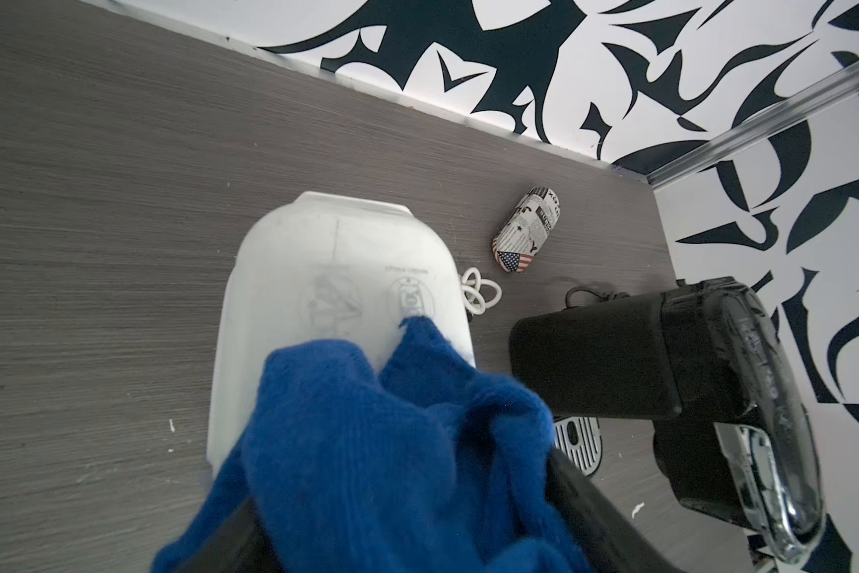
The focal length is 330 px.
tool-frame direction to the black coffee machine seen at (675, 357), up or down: down
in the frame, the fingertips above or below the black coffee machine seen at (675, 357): below
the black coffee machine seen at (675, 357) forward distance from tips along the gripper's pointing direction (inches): 6.6
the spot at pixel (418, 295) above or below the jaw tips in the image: above
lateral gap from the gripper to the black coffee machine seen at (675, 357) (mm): right: 222
